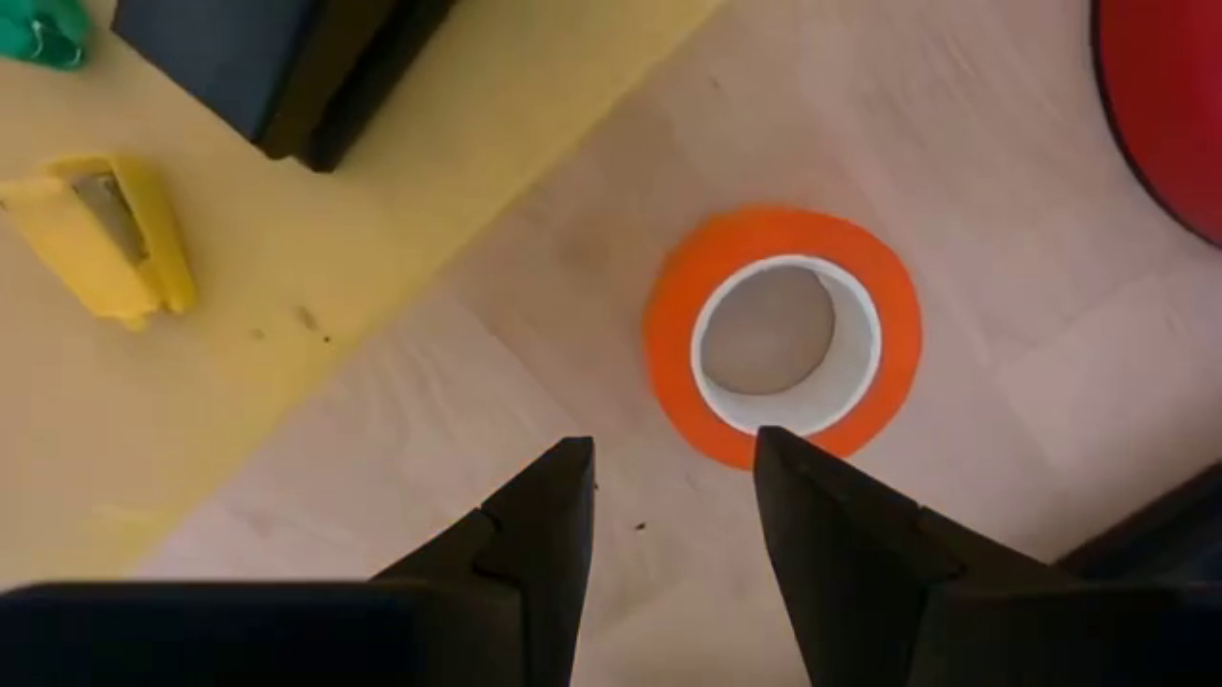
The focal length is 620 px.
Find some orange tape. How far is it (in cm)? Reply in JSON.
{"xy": [753, 235], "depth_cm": 13.3}
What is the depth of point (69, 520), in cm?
17.7
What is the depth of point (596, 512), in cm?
17.5
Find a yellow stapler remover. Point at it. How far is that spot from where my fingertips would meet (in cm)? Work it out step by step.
Where the fingertips would meet: at (673, 452), depth: about 10.9 cm
Yellow stapler remover: at (90, 212), depth: about 13.0 cm
Forward = object depth - fingertip depth = 13.0 - 10.9 = 2.1 cm
Right of the fingertips: about -12.2 cm
Down from the fingertips: about -4.7 cm
Distance = sqrt(forward^2 + right^2 + down^2) = sqrt(2.1^2 + (-12.2)^2 + (-4.7)^2) = 13.2 cm
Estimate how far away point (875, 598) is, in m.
0.066
